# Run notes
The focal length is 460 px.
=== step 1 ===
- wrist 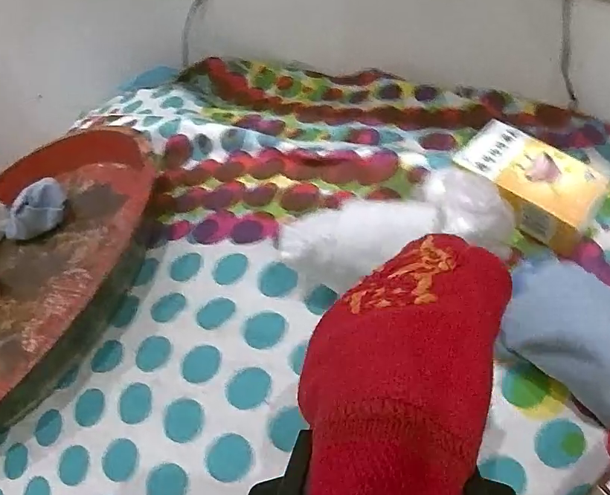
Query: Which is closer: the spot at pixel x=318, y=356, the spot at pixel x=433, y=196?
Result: spot at pixel x=318, y=356
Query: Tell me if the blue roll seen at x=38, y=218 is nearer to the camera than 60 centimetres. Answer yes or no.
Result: yes
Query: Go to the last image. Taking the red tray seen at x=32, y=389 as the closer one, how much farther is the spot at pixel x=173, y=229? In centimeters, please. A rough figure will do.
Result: 10
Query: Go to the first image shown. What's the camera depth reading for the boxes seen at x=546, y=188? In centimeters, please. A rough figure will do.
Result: 23
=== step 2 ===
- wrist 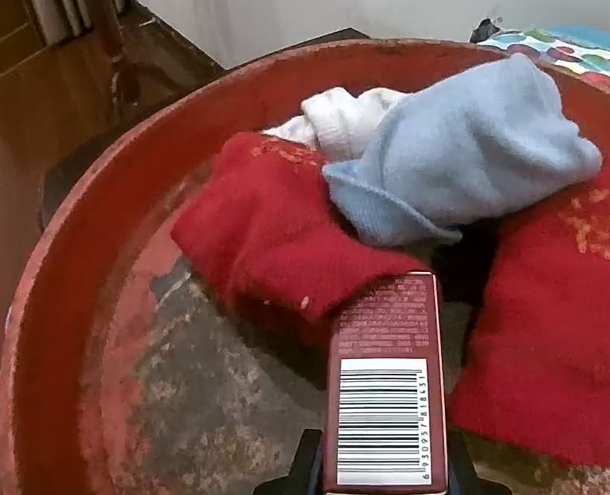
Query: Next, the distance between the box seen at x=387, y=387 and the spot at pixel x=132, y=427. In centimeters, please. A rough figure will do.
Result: 10
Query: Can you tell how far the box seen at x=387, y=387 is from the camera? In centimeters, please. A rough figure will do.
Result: 10
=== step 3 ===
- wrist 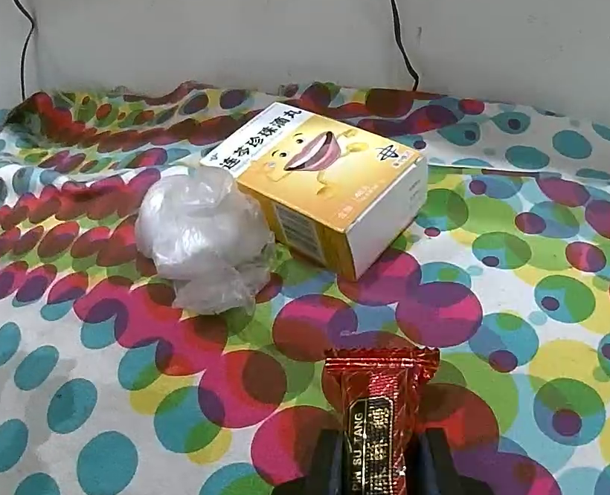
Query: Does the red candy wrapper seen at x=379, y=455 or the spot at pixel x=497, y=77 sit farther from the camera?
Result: spot at pixel x=497, y=77
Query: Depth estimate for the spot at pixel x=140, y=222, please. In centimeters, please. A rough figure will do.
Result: 18
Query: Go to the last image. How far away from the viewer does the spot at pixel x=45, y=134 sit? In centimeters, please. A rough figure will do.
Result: 39
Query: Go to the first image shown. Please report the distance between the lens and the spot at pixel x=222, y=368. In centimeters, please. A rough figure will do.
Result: 24
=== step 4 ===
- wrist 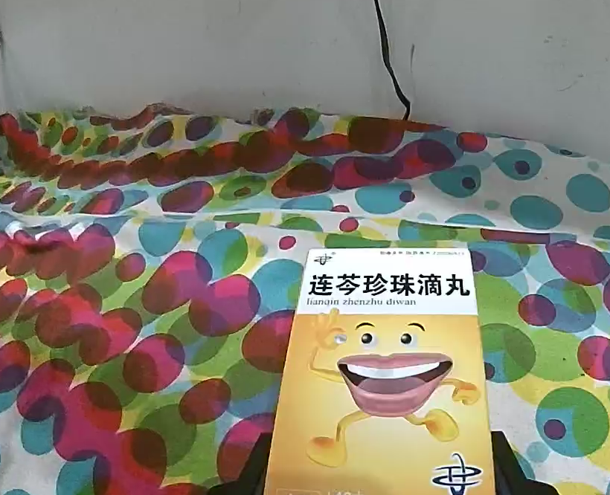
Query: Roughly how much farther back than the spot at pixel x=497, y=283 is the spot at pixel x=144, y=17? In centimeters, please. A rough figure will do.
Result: 12
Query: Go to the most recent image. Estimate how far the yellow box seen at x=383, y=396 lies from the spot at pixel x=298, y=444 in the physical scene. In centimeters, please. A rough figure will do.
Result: 2
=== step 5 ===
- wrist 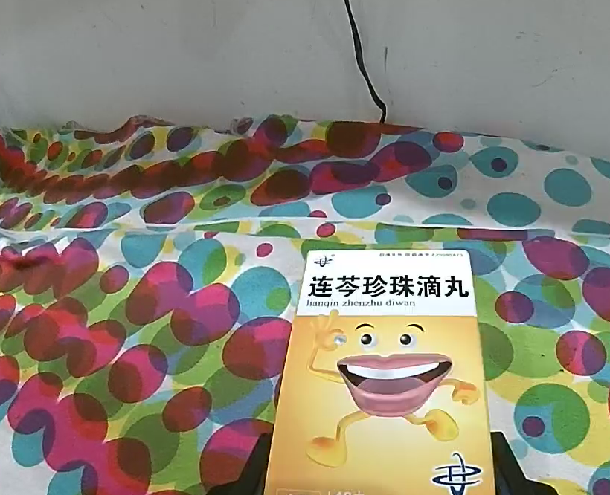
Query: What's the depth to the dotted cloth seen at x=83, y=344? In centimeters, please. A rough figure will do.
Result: 18
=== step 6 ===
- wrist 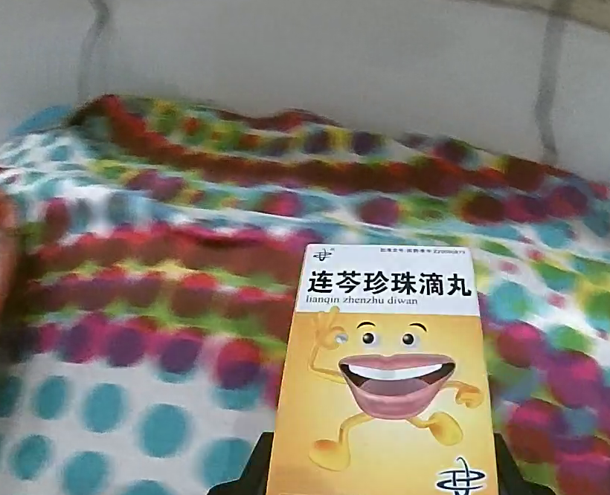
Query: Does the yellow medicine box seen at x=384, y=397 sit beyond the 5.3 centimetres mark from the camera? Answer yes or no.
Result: yes
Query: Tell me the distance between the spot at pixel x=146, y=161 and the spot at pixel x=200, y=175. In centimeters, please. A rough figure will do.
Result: 6
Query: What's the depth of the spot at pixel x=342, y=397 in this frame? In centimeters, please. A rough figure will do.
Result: 10
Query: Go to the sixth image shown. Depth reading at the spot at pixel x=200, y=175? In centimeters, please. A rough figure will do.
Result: 32
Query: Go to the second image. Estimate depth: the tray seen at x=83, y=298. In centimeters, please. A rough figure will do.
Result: 18
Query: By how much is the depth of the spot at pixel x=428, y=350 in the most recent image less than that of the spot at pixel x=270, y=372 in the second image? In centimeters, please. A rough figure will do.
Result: 5
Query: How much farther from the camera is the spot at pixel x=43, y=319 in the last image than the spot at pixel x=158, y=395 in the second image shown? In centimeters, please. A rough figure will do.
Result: 8
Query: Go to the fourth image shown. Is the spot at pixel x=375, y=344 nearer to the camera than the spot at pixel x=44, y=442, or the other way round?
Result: spot at pixel x=375, y=344
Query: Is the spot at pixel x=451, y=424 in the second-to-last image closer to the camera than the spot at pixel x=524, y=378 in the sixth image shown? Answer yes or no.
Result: yes
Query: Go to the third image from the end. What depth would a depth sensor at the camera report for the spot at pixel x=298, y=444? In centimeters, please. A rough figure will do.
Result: 9
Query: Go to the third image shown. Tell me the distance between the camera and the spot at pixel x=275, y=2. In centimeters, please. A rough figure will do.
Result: 28
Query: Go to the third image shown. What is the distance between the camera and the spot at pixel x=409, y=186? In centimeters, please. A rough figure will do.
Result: 17
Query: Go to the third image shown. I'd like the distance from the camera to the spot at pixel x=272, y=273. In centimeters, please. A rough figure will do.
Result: 18
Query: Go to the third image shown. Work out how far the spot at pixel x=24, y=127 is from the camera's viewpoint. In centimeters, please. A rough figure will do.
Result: 39
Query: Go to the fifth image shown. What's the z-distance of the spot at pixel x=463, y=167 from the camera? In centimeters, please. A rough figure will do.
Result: 21
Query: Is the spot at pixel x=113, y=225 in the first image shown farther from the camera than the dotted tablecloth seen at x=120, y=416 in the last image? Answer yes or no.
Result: yes
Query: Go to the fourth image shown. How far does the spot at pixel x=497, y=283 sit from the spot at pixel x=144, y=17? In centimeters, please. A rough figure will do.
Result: 28
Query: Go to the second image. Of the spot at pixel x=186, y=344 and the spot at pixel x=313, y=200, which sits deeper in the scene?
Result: spot at pixel x=186, y=344
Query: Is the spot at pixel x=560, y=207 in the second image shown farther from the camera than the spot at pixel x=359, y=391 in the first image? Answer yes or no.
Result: yes
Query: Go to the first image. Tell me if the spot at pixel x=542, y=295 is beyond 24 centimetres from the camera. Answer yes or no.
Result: no
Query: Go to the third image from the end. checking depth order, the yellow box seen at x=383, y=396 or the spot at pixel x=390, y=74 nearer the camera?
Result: yellow box seen at x=383, y=396
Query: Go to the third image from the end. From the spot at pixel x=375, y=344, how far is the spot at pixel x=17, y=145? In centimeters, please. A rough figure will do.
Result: 39
